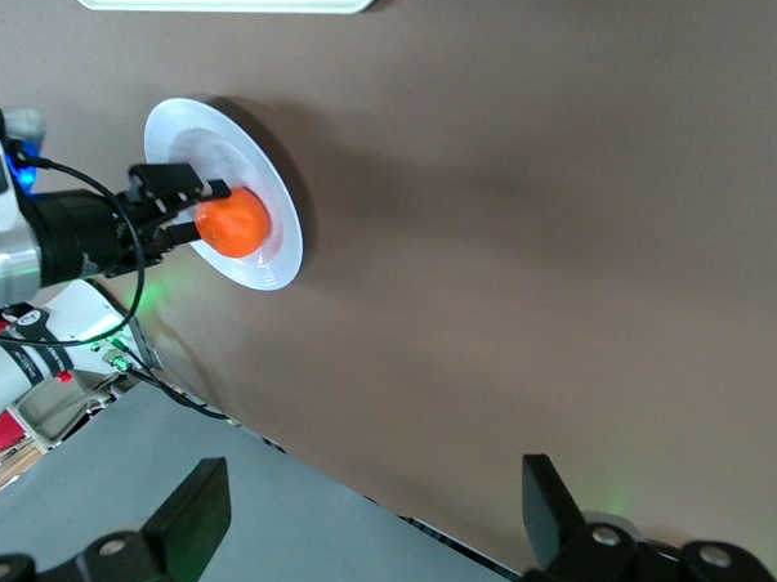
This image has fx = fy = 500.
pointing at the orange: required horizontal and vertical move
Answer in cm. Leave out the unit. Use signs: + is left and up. 16.5, 7.7
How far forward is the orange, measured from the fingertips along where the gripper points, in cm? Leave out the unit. 35.3
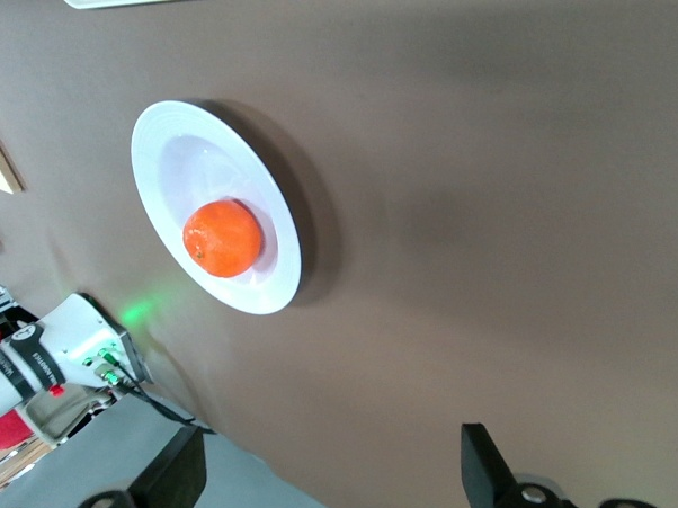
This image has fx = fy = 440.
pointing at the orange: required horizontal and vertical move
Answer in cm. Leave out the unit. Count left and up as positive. 11.5, 6.5
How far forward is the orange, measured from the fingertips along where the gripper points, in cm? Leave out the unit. 24.1
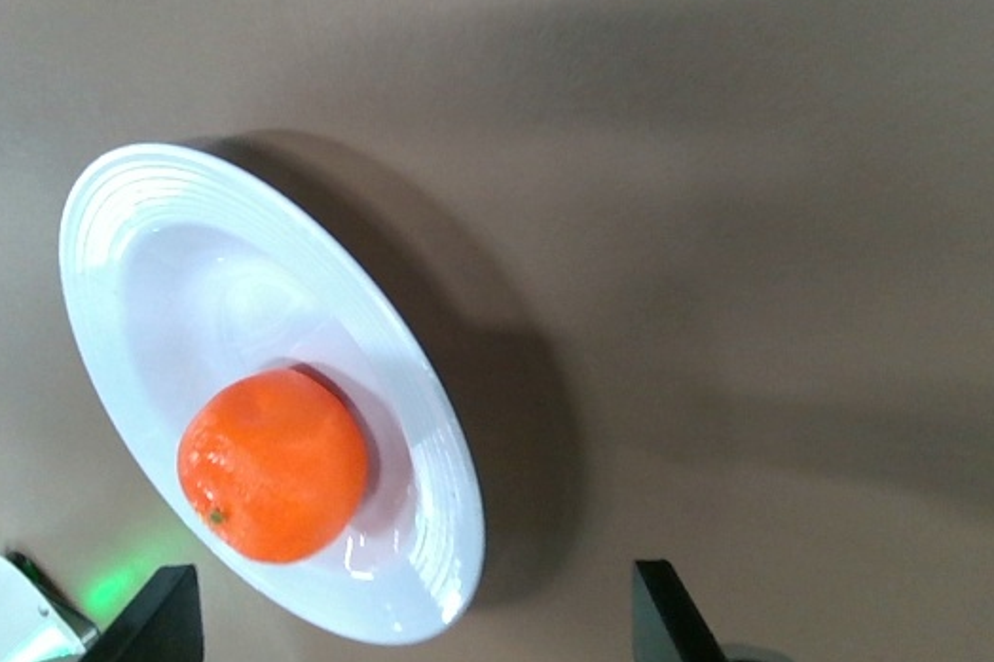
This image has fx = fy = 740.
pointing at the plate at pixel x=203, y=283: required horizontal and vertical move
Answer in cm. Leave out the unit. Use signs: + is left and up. 9.5, 5.3
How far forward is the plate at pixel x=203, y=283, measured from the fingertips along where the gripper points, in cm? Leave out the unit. 14.3
